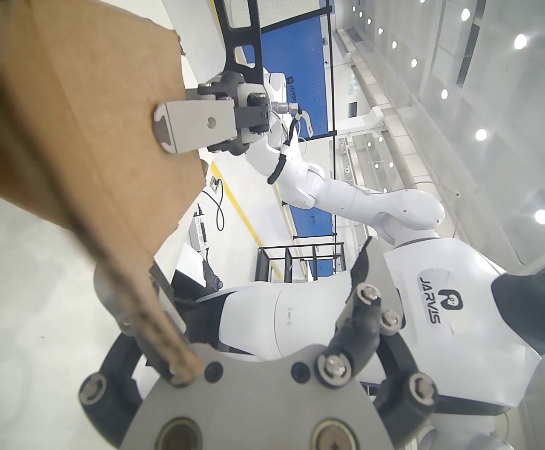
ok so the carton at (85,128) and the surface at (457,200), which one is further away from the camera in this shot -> The surface at (457,200) is farther.
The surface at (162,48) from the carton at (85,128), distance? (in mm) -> It comes to 59 millimeters.
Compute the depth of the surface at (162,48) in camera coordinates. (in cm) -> The camera is 8 centimeters from the surface at (162,48).
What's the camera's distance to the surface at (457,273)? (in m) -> Around 0.31 meters.
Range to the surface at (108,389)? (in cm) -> 6 centimeters, roughly.
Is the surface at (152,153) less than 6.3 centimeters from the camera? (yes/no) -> no
